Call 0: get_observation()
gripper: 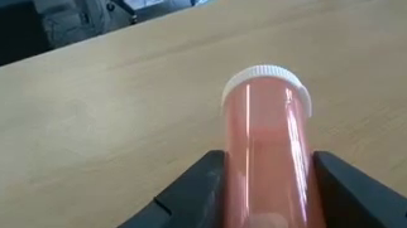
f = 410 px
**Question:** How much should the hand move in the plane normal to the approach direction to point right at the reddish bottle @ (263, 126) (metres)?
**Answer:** Left: 0.001 metres, up: 0.012 metres.

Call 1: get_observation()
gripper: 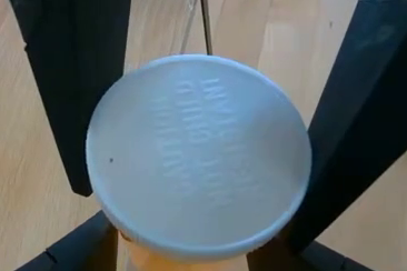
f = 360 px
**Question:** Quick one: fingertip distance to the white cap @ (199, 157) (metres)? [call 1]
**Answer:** About 0.042 metres.

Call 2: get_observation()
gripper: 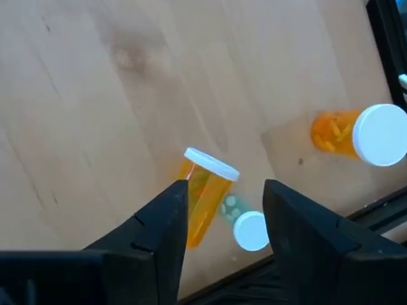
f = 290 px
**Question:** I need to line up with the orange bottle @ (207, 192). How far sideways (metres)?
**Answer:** Left: 0.003 metres.

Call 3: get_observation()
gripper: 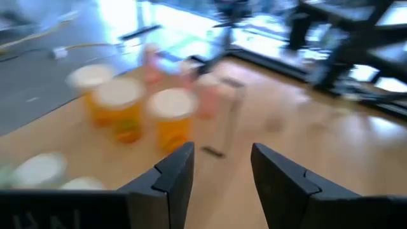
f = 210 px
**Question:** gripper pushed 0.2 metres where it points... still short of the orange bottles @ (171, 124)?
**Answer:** Nope.

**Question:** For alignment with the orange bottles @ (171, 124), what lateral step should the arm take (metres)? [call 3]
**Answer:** Left: 0.046 metres.

